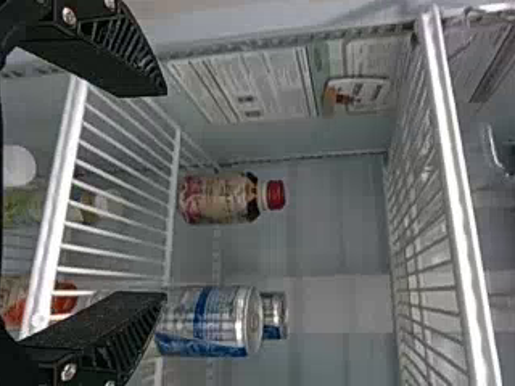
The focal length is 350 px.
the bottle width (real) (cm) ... 6.2
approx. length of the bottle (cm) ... 13.3
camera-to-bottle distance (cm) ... 42.3
